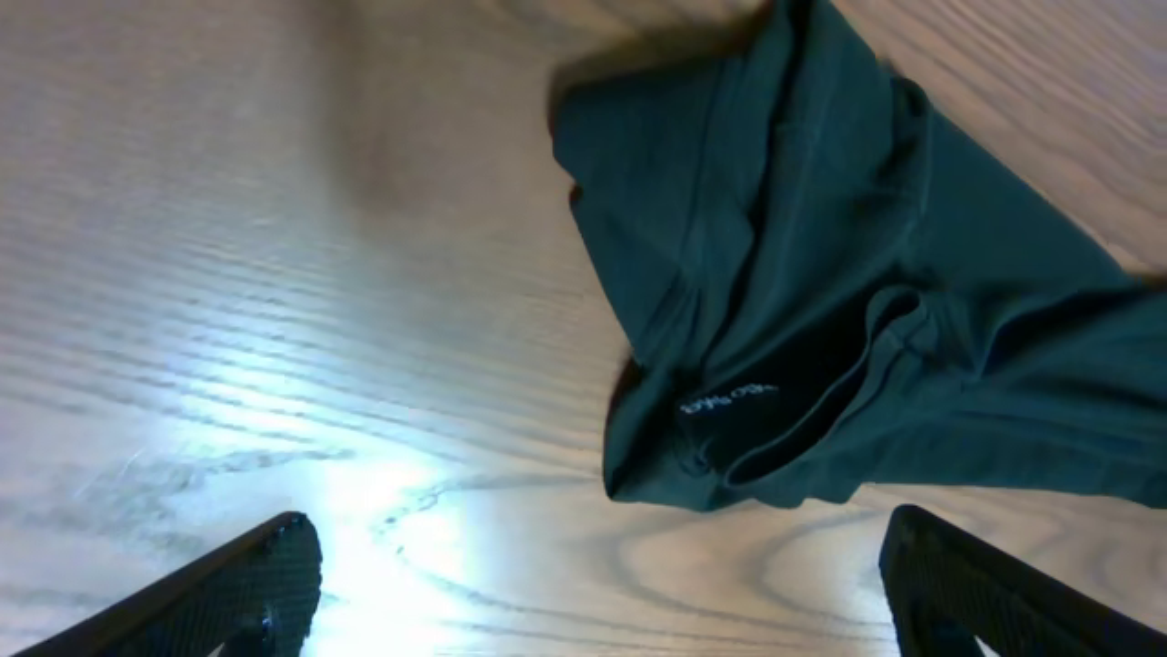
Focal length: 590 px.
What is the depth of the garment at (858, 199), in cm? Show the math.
True span ≈ 23.8 cm
Opposite edges: (857, 34), (861, 483)
Span in pixels = √((861 - 857)² + (483 - 34)²) = 449 px
Distance = focal length × true span / span in pixels = 590 × 23.8 / 449 = 31.3 cm
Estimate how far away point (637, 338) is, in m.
0.275
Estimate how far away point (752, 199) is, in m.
0.272
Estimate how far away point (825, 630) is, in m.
0.373
